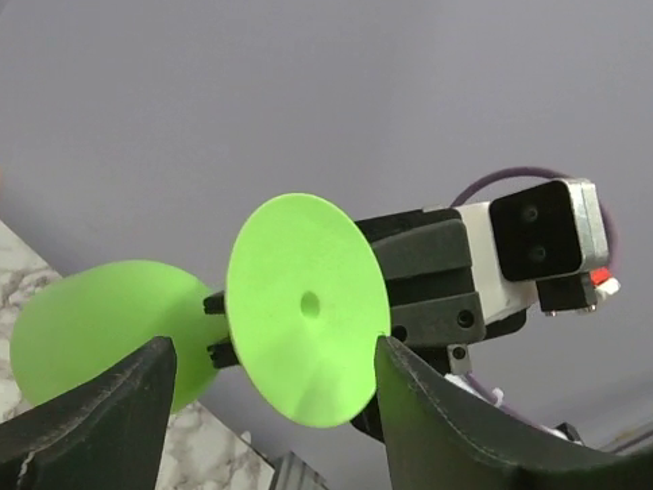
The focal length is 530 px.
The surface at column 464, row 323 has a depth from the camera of 0.231 meters.
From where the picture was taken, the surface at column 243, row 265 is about 0.150 meters away.
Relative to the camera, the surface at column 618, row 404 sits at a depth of 0.767 meters.
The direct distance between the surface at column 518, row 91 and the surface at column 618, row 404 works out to 0.474 meters.
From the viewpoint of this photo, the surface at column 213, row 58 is 0.671 meters away.
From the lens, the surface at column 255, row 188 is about 0.725 meters away.
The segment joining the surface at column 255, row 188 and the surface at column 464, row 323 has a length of 0.530 meters.
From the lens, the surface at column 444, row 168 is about 0.674 meters away.
